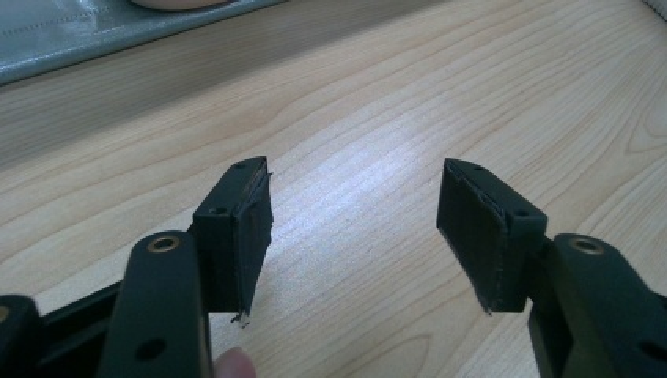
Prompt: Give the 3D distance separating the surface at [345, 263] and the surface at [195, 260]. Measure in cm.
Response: around 8.5 centimeters

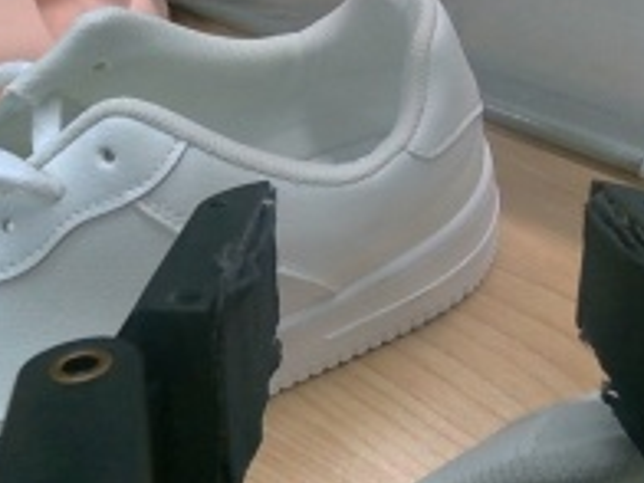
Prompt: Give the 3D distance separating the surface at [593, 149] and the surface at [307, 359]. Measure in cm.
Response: around 14.5 centimeters

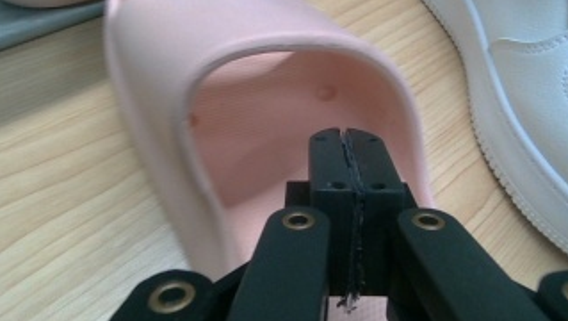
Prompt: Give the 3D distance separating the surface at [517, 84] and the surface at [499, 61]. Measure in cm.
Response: around 1.9 centimeters

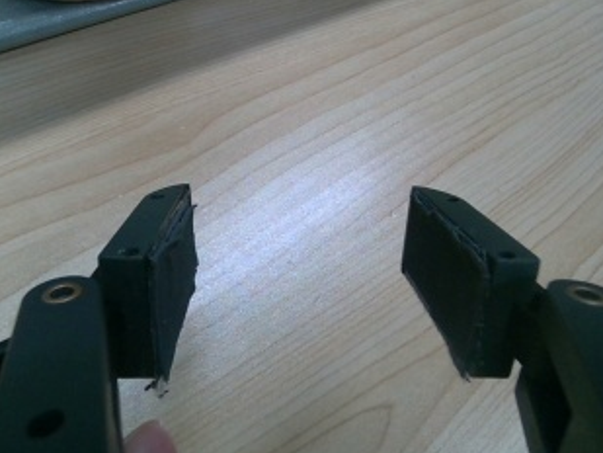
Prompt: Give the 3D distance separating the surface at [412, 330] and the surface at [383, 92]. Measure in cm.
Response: around 11.5 centimeters

